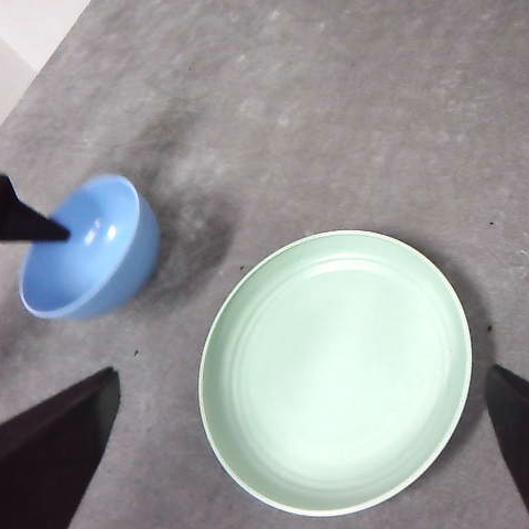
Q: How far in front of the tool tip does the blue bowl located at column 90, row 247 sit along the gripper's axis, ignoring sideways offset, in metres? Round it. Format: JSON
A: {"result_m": 0.36}
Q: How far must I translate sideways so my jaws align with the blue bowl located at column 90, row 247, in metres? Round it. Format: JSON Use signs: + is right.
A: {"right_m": -0.21}
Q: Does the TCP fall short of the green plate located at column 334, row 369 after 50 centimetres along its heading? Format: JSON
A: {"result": false}
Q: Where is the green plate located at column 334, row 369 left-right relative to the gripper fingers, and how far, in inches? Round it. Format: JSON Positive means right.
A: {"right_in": 1}
